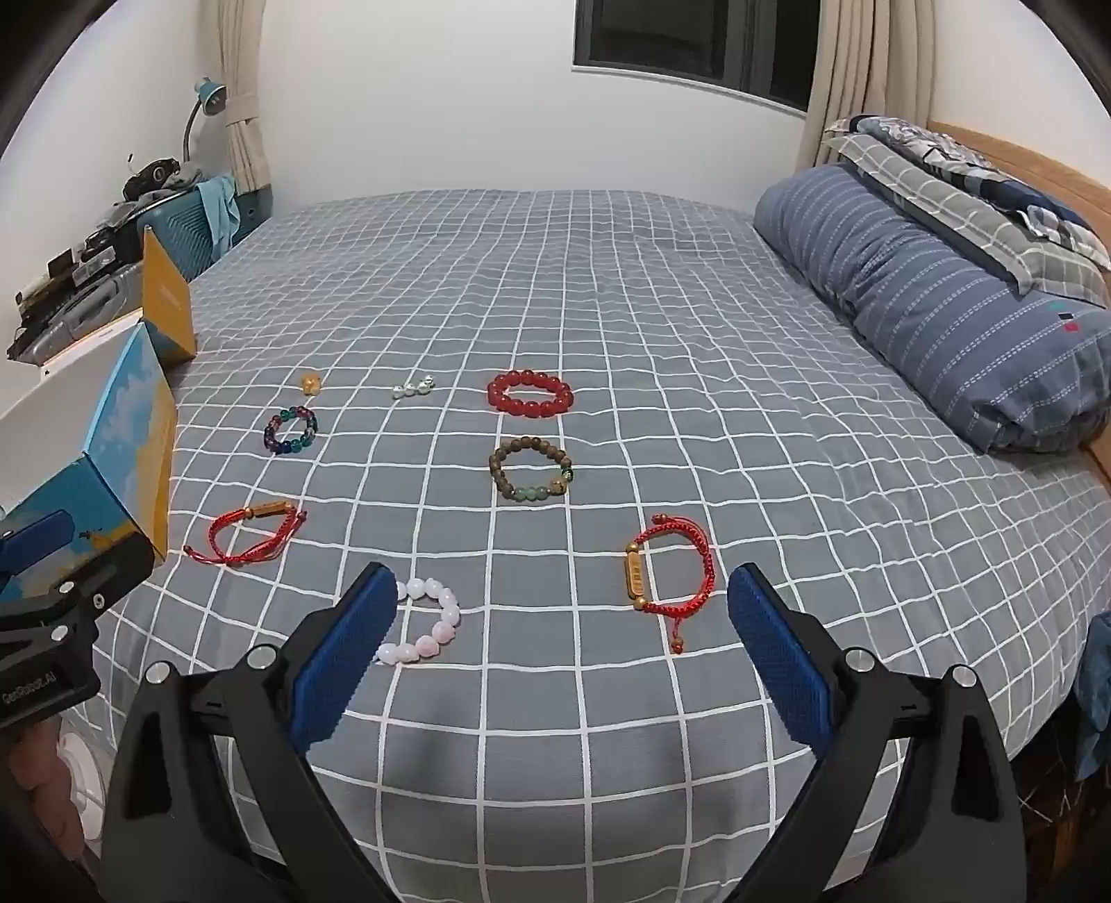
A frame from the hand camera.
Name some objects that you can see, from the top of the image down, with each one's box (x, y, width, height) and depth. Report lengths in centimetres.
- red bead bracelet: [487, 369, 87, 49]; 38.0 cm
- small orange bead: [301, 372, 20, 24]; 38.2 cm
- dark multicolored bead bracelet: [264, 406, 54, 49]; 30.6 cm
- brown bead bracelet: [489, 436, 85, 66]; 29.2 cm
- red braided bracelet: [183, 502, 124, 64]; 23.9 cm
- red braided bracelet: [626, 513, 89, 141]; 28.0 cm

